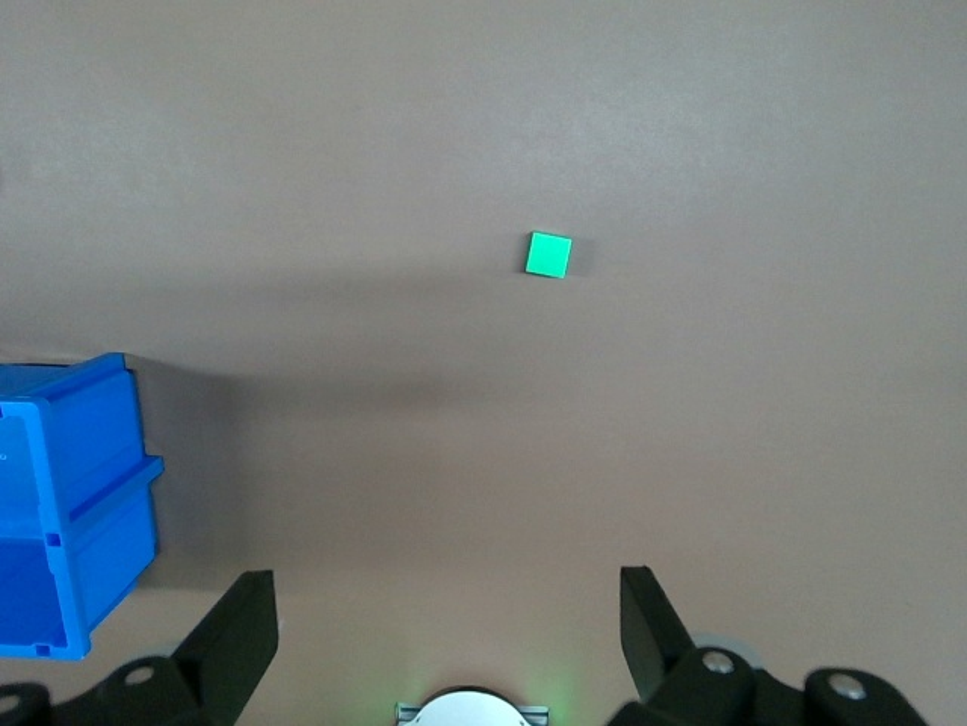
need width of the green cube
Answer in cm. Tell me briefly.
Somewhere near 3.5 cm.

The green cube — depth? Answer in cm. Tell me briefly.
About 52.4 cm.

